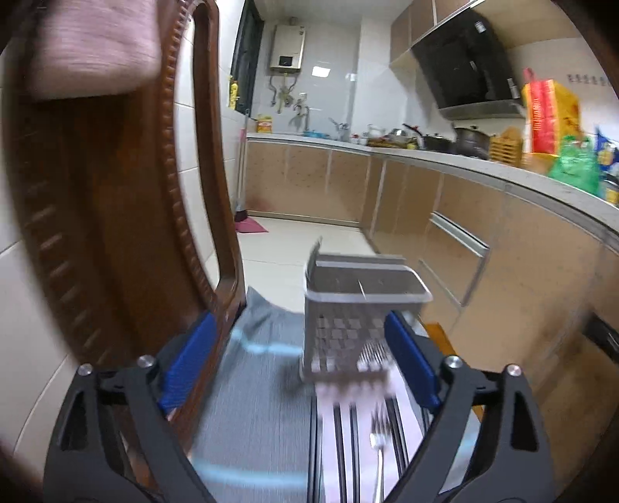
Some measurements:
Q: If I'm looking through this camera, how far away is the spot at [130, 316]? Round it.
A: 13 centimetres
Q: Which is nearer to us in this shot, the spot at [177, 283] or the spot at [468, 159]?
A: the spot at [177, 283]
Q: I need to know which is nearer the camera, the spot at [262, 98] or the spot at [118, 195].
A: the spot at [118, 195]
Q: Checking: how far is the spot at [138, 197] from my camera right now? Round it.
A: 14 centimetres
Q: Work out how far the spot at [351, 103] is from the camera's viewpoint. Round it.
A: 206 centimetres
